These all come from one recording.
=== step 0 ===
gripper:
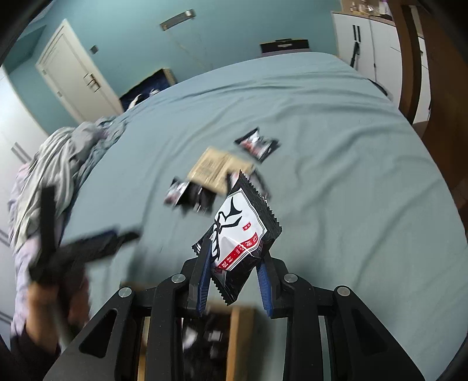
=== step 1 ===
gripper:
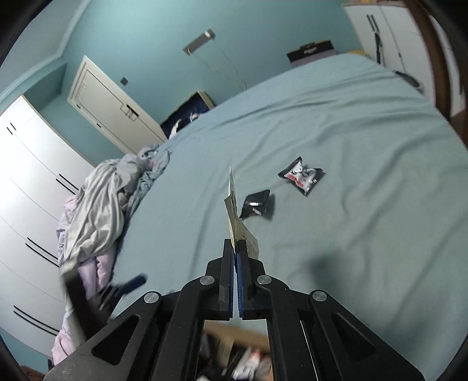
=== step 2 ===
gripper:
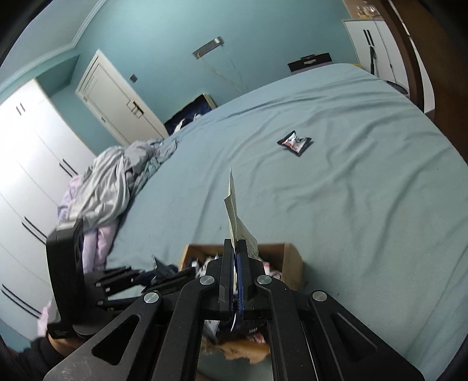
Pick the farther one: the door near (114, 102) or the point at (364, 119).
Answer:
The door near (114, 102).
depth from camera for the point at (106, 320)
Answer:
Approx. 8.8 centimetres.
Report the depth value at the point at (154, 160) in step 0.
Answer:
Approx. 43.8 centimetres.
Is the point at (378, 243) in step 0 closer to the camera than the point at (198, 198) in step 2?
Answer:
Yep.
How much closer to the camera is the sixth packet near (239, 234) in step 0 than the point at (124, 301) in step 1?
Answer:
31.0 centimetres.
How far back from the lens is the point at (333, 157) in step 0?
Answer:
Approx. 27.4 centimetres.
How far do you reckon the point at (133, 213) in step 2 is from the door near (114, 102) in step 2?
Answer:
Approx. 221.5 centimetres.
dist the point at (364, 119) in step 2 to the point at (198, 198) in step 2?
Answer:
Approx. 48.9 centimetres.
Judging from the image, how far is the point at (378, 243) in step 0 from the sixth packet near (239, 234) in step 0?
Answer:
Approx. 21.6 centimetres.
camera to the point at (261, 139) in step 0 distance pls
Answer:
Approx. 31.8 centimetres.
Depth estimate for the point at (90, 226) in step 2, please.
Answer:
Approx. 58.5 centimetres.
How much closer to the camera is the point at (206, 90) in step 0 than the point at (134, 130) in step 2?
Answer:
165.5 centimetres.
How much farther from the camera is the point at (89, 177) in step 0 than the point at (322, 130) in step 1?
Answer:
24.8 centimetres.
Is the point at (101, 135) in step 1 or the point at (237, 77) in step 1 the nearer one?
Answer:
The point at (237, 77) in step 1.
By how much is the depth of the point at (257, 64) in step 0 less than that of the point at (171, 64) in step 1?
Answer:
74.6 centimetres.
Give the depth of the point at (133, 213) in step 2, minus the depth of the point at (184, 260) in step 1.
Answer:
32.3 centimetres.
